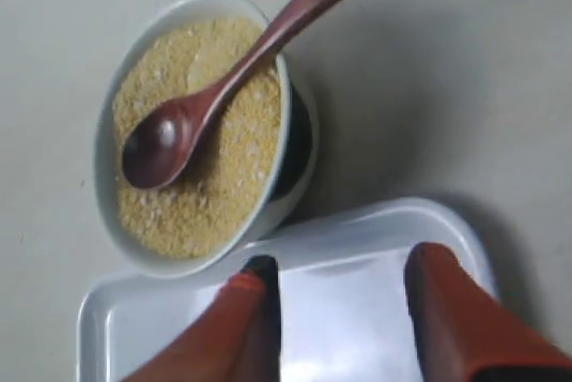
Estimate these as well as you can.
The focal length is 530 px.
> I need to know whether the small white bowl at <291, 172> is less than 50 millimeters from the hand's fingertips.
no
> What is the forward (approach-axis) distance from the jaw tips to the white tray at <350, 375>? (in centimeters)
7.1
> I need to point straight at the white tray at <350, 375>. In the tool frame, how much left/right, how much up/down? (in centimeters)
right 0.3; down 8.8
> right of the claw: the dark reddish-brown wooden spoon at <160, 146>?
no
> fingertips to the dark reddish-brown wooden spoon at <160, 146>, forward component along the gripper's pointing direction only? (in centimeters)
12.3
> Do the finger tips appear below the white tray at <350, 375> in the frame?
no
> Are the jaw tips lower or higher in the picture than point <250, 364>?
higher
